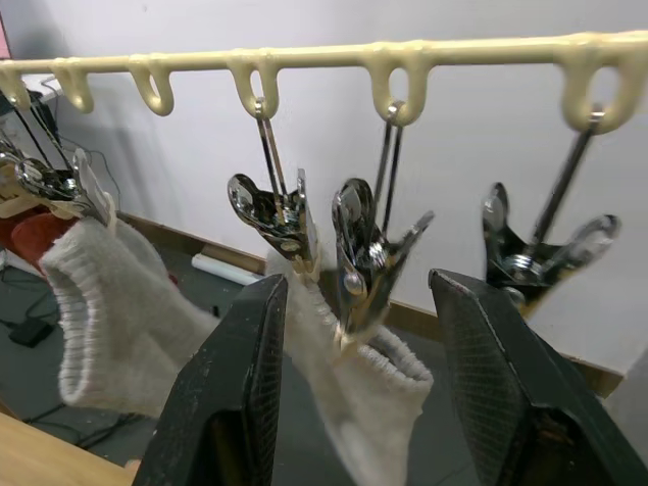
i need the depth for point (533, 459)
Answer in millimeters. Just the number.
63

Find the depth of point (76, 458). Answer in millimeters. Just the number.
296

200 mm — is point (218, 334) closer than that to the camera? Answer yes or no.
Yes.

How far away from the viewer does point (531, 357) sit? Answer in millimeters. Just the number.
65

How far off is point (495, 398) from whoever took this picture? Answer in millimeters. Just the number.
68

